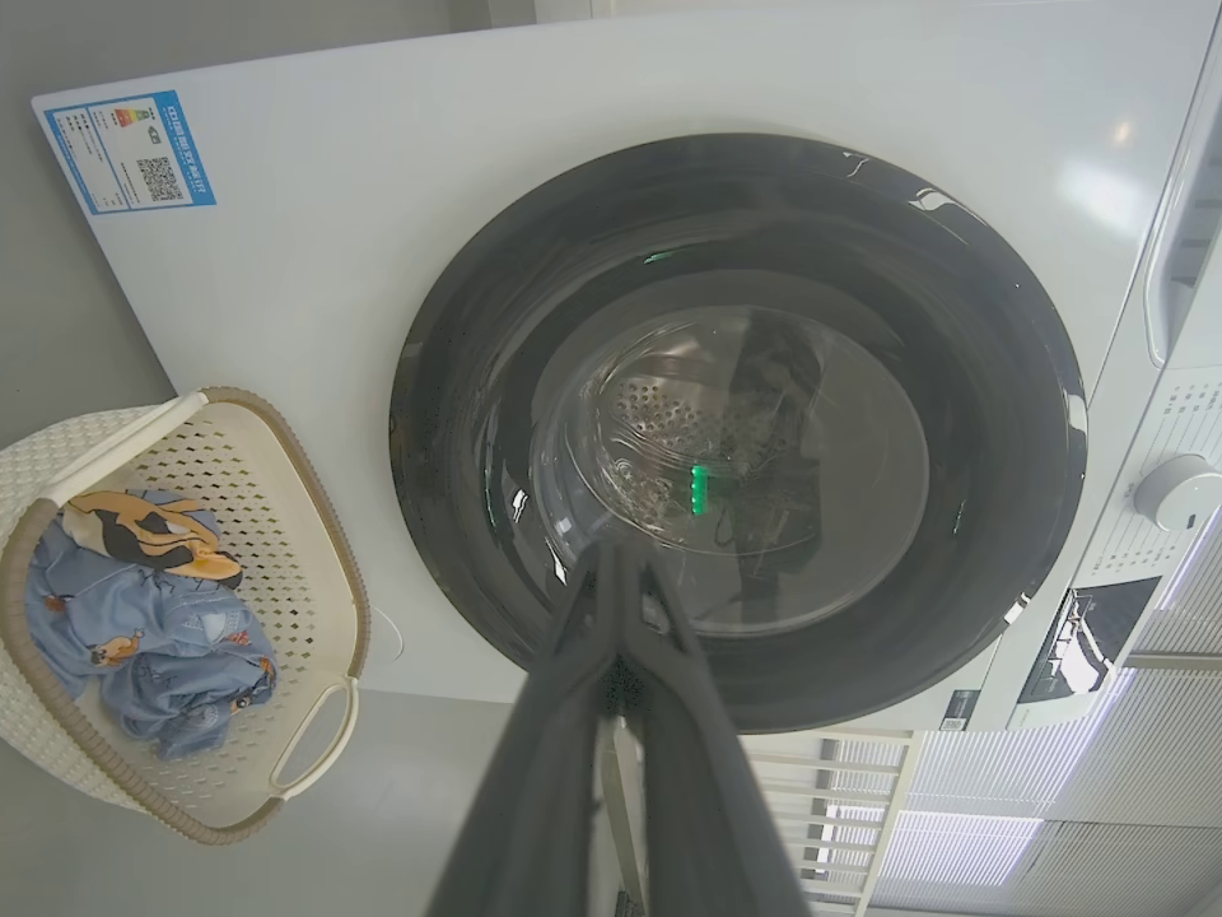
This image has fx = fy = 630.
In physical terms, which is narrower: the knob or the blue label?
the knob
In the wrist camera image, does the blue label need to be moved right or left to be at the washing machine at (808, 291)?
right
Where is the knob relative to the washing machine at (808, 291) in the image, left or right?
right
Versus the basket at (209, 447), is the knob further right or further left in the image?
right
